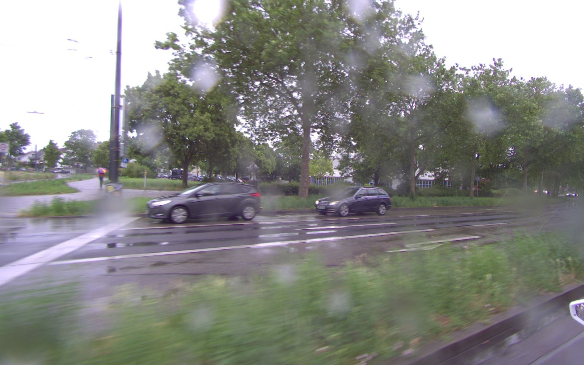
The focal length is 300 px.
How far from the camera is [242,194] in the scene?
11579mm

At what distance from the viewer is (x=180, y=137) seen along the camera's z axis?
99.8ft

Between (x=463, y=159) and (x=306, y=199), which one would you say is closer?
(x=306, y=199)

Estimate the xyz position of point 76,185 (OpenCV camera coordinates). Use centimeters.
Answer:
(-1897, 8, 2612)

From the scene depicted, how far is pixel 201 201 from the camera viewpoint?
423 inches

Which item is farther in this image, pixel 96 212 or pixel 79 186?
pixel 79 186

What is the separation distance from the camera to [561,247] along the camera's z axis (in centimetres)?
532

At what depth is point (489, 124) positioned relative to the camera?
106ft

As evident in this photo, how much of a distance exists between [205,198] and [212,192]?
815 millimetres

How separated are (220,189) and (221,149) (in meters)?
22.5

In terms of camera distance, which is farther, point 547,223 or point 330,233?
point 330,233

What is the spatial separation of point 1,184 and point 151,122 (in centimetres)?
1306

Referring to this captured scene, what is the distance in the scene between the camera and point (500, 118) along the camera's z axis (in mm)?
28405

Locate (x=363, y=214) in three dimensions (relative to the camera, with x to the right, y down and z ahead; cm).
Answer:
(342, 142, 1474)

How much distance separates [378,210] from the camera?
53.4 feet

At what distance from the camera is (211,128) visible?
108 feet

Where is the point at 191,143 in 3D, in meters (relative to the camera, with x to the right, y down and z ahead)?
(-12.16, -4.72, 35.35)

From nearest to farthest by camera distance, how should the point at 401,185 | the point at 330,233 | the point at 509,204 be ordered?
the point at 330,233
the point at 509,204
the point at 401,185

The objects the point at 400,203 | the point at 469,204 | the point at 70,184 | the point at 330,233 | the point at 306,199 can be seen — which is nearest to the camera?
the point at 330,233

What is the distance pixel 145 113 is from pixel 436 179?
178 feet

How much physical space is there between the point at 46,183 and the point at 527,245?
95.3ft

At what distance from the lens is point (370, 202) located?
15.7 meters

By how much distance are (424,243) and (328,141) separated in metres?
21.2
